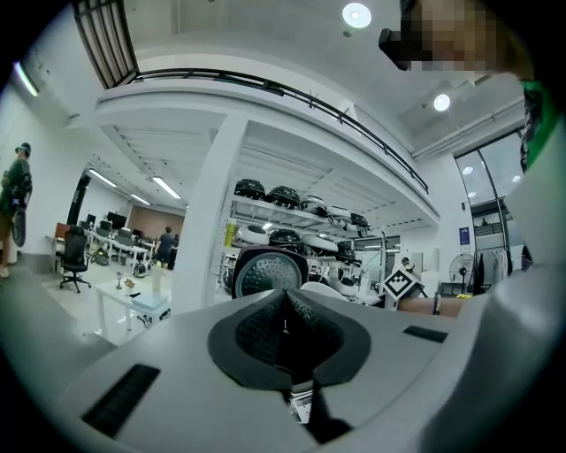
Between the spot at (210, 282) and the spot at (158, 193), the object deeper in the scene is the spot at (158, 193).
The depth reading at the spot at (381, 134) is 2.70m.
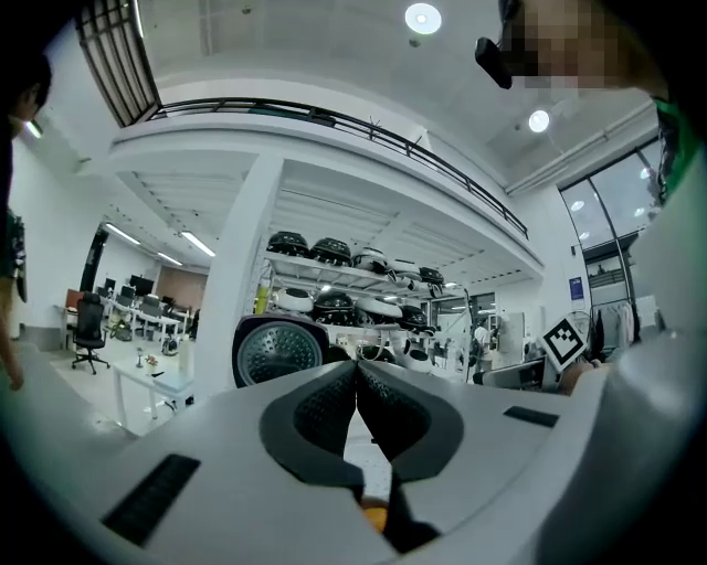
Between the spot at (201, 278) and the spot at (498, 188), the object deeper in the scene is the spot at (201, 278).
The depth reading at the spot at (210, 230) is 2.73m.
